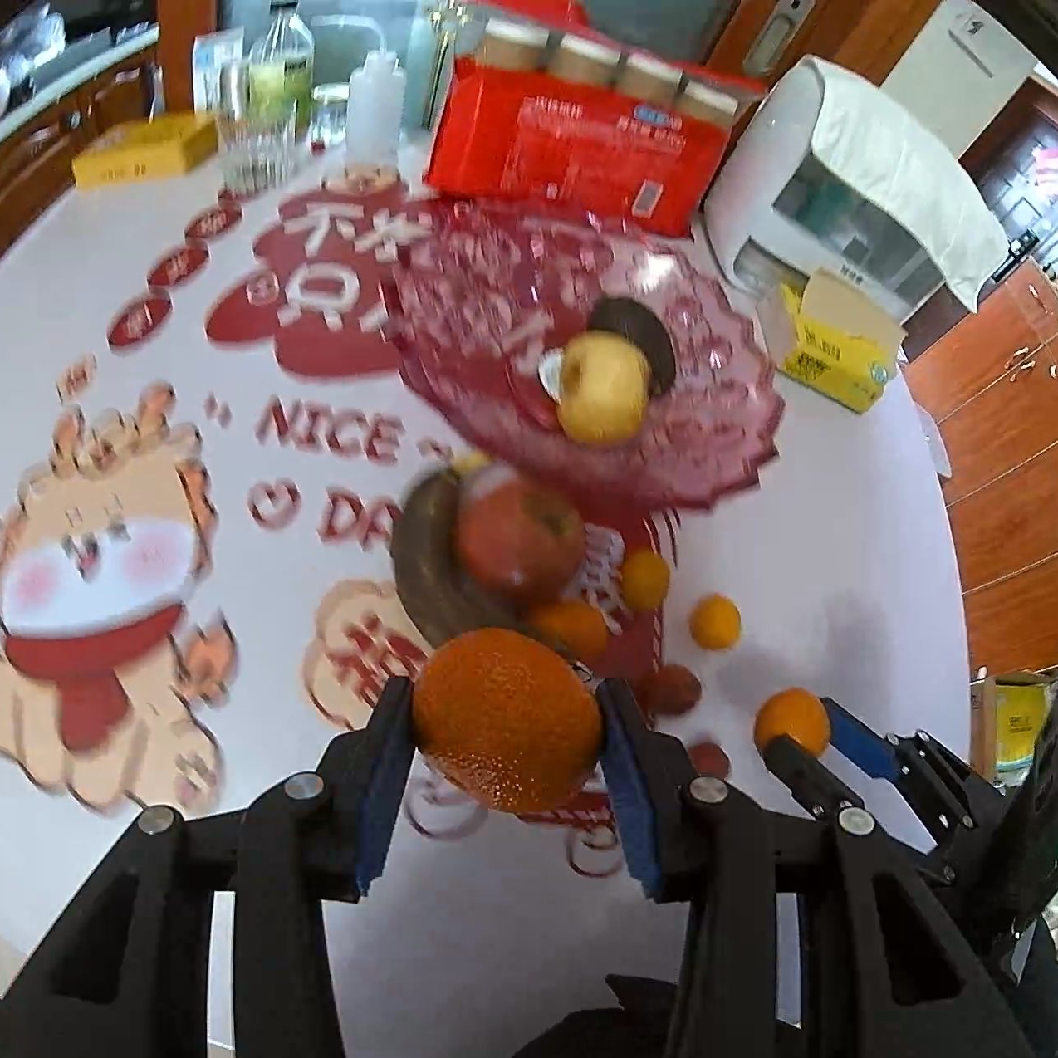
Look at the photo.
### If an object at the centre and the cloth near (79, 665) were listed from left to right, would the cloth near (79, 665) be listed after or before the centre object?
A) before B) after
A

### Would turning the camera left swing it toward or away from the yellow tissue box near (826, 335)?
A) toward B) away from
B

